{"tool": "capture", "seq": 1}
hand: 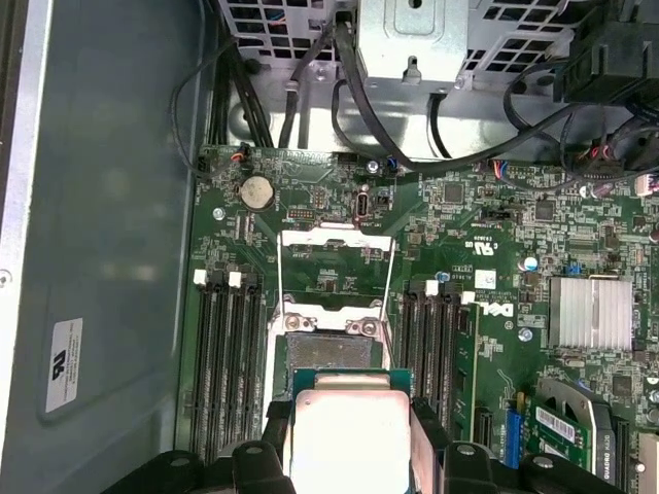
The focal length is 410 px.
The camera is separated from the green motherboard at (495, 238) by 0.255 meters.
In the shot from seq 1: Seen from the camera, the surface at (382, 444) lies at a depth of 0.147 meters.
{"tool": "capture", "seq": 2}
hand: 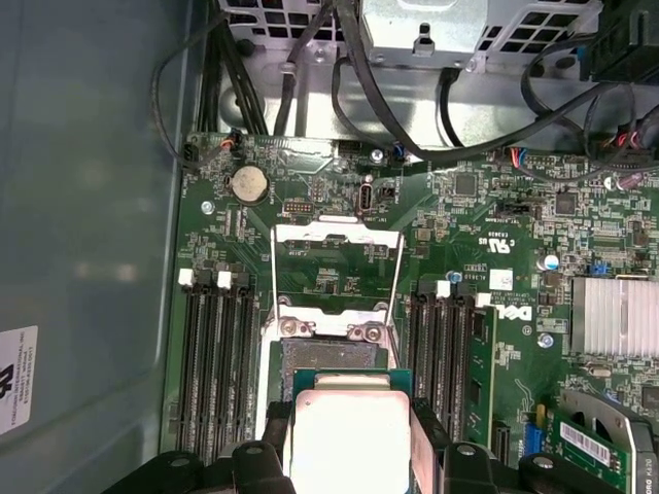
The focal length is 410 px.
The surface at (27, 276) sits 0.121 meters from the camera.
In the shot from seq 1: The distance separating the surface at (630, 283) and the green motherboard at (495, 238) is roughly 0.082 meters.
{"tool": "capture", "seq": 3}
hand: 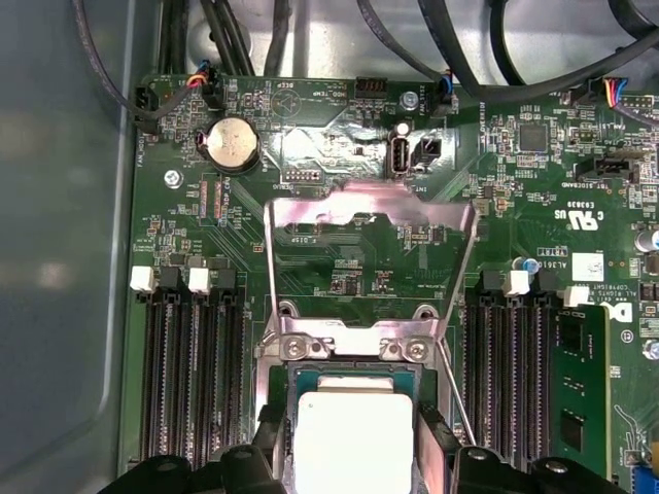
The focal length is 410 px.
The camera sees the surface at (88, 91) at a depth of 0.136 meters.
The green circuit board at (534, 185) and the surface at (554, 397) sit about 0.083 meters from each other.
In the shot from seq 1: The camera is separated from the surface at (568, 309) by 0.240 meters.
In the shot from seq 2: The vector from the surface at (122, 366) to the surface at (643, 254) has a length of 0.280 meters.
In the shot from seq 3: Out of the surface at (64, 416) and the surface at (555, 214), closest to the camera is the surface at (64, 416).
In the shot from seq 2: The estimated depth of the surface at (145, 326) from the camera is 0.206 meters.
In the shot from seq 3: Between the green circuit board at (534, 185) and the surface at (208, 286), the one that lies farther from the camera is the green circuit board at (534, 185).
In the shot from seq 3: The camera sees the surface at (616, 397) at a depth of 0.162 meters.
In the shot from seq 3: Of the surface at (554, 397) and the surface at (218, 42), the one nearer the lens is the surface at (554, 397).
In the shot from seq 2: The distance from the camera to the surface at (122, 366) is 0.185 meters.
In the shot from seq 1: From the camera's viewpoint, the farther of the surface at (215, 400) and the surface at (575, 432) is the surface at (215, 400).
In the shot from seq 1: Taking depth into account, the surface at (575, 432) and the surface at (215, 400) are 0.191 meters apart.
